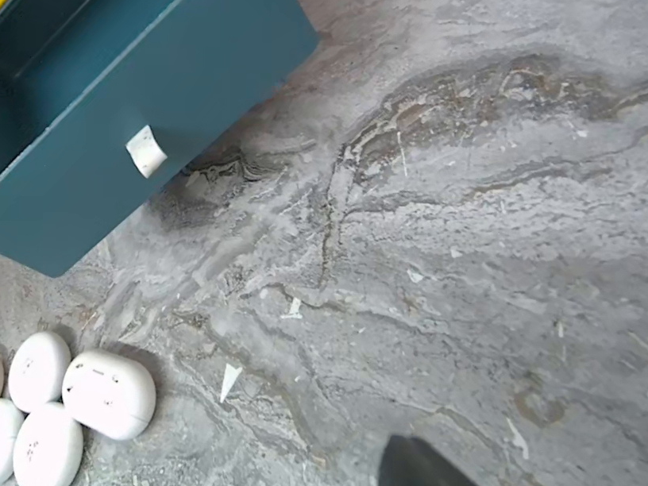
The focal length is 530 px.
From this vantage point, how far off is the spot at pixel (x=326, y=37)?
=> 14.3 inches
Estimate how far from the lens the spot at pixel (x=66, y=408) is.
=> 12.3 inches
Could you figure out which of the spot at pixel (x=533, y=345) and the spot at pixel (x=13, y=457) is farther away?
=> The spot at pixel (x=13, y=457)
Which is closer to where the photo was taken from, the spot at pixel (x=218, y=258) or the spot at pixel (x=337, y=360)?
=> The spot at pixel (x=337, y=360)
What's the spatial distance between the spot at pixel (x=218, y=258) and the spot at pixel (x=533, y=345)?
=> 6.4 inches
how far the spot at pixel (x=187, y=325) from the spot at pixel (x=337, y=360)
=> 3.7 inches
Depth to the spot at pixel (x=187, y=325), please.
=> 12.7 inches
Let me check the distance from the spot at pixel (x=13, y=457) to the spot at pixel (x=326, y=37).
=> 12.9 inches
